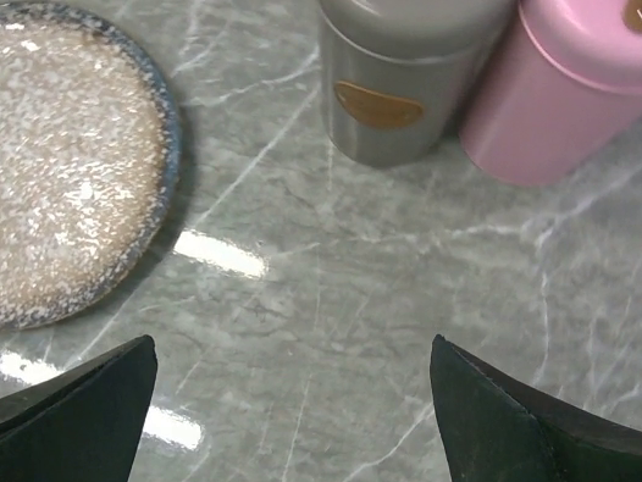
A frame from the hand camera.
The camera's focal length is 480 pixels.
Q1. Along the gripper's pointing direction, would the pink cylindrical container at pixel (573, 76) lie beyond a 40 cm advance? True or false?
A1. False.

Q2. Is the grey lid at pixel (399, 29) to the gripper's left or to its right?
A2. Right.

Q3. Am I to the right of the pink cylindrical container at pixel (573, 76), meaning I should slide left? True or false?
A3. False.

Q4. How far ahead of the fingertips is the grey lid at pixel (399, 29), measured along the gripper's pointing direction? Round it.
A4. Approx. 0.16 m.

